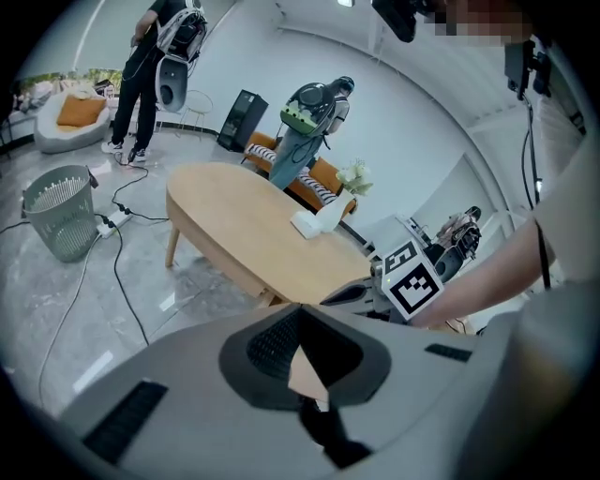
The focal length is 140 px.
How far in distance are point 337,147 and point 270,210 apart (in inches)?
83.69

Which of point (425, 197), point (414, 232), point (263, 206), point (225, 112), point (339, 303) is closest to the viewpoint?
point (339, 303)

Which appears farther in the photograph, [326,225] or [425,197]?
[425,197]

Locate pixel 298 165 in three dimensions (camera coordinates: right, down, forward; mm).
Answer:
(-3, -731, 1348)

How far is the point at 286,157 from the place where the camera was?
4.274 feet

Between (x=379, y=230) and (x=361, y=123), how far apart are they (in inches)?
70.39

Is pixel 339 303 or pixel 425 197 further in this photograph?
pixel 425 197

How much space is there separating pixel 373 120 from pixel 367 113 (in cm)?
13.6

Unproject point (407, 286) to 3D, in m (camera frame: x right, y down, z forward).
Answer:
(0.132, 0.060, 0.144)

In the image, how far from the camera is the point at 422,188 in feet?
5.96

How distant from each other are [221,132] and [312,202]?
6.905 feet

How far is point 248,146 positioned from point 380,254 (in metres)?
2.48

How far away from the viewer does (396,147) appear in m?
1.73

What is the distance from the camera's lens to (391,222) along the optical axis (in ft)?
6.74

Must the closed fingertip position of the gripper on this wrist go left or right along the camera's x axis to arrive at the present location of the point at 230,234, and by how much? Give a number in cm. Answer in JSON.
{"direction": "left", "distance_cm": 16.9}

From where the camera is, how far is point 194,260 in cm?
63.1

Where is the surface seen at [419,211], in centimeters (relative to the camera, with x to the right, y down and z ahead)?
(208.8, -45.3, 200.5)

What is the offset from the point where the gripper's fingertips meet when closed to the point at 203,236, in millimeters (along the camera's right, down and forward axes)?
(-220, -55, 174)

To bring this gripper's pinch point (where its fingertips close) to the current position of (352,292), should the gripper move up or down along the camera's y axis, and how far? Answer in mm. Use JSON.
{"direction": "down", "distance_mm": 49}

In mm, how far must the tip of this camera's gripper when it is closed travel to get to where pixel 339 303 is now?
142

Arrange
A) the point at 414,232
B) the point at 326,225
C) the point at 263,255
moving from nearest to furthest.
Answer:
the point at 263,255 → the point at 326,225 → the point at 414,232

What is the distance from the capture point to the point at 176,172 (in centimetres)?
33.6

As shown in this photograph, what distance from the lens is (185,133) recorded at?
1.67 meters

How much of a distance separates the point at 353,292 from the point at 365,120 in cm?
257.7

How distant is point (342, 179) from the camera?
0.49m

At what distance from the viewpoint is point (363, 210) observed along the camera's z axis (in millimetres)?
2264

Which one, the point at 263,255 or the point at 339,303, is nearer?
the point at 339,303
